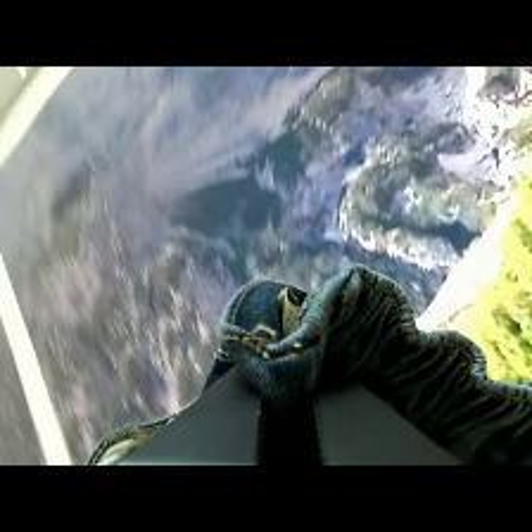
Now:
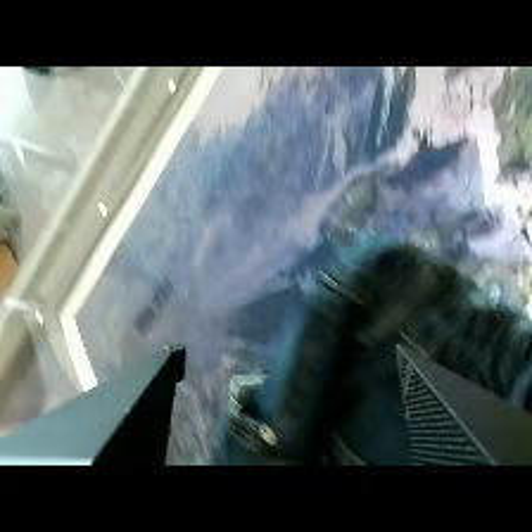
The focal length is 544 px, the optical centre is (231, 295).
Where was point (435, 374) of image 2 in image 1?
on the gripper
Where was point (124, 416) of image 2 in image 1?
on the gripper
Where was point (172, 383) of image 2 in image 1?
on the gripper
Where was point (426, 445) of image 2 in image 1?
on the gripper
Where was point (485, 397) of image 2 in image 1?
on the gripper
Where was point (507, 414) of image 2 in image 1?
on the gripper
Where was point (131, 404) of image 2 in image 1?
on the gripper
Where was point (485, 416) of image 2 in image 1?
on the gripper
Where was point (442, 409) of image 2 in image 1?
on the gripper
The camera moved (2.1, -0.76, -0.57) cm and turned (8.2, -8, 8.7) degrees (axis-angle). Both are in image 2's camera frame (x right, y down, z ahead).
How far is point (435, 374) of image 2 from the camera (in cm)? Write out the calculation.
Same point in image 1: it moves with the camera, so can't triangulate
Estimated depth ≈ 14.2 cm
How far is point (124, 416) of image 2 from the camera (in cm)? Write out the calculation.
Same point in image 1: it moves with the camera, so can't triangulate
Estimated depth ≈ 12.2 cm
